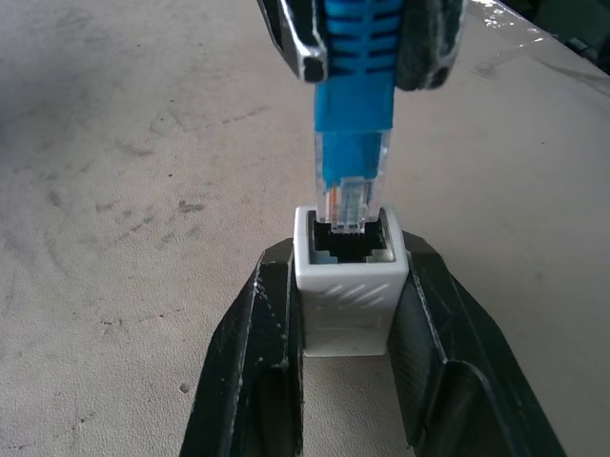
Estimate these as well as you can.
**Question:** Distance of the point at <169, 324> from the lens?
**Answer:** 3.9 in.

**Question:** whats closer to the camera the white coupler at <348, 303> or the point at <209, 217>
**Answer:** The white coupler at <348, 303>.

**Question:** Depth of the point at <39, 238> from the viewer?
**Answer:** 4.6 in.

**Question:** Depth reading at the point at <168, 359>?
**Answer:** 3.7 in.

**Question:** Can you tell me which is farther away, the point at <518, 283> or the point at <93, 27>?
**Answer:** The point at <93, 27>.

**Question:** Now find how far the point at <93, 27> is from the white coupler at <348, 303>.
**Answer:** 8.1 in.

